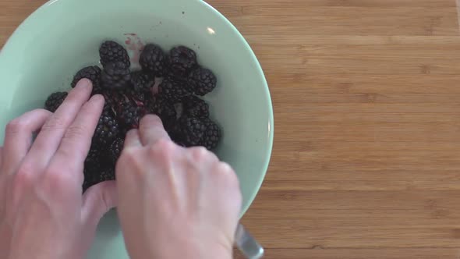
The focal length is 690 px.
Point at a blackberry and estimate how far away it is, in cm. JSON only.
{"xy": [106, 129], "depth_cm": 52.8}
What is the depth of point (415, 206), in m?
0.587
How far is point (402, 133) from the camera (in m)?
0.589
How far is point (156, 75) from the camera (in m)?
0.555
